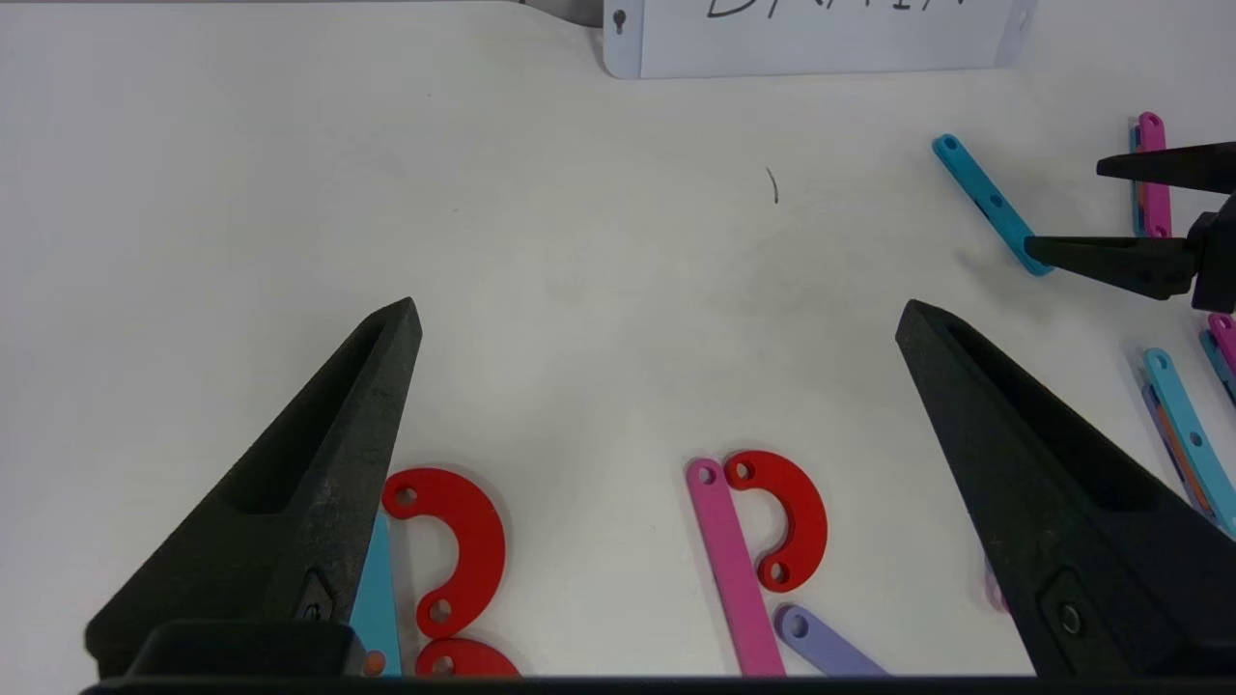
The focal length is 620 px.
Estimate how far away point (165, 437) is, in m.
0.266
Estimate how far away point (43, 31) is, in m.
0.326
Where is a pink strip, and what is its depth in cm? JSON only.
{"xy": [753, 638], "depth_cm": 28.1}
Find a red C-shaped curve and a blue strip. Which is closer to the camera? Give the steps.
Red C-shaped curve: at (427, 490), depth ≈ 27.3 cm
Blue strip: at (963, 167), depth ≈ 42.6 cm
Comparison: 27.3 < 42.6
Closer to the camera: red C-shaped curve
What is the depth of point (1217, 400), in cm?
40.4
